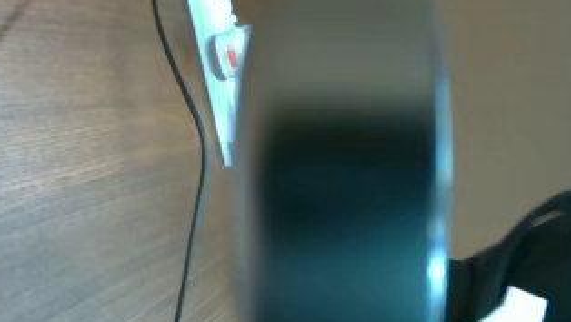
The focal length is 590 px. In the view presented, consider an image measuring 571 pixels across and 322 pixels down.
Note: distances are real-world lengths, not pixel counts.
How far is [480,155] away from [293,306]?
95.9 cm

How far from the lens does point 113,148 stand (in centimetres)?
47.9

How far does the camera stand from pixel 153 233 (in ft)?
1.72

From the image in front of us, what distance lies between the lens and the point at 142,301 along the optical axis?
0.50 metres

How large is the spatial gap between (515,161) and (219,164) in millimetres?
538

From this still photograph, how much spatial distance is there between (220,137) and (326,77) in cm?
59.8

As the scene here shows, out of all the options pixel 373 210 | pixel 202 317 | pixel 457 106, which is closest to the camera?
pixel 373 210

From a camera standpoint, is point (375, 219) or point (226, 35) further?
point (226, 35)

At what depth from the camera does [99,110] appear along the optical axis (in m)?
0.47

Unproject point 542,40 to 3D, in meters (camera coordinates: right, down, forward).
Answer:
(0.411, -0.192, 0.897)

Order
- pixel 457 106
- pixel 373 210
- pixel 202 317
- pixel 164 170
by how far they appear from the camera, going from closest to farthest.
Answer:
pixel 373 210 < pixel 164 170 < pixel 202 317 < pixel 457 106

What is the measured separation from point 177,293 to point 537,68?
0.67 m

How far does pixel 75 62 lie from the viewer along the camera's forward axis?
442 millimetres

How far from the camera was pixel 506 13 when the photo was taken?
906 millimetres

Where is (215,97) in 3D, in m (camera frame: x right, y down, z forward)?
(-0.070, -0.066, 0.624)

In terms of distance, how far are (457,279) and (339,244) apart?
232 millimetres

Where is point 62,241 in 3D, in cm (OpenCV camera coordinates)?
(-14.9, 5.4, 42.1)

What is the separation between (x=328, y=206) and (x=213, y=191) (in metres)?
0.58

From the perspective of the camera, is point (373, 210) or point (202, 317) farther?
point (202, 317)

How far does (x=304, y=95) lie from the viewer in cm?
5.0

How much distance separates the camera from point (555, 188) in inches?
36.52

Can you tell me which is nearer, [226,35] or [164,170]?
[164,170]

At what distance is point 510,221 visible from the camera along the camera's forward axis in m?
0.96
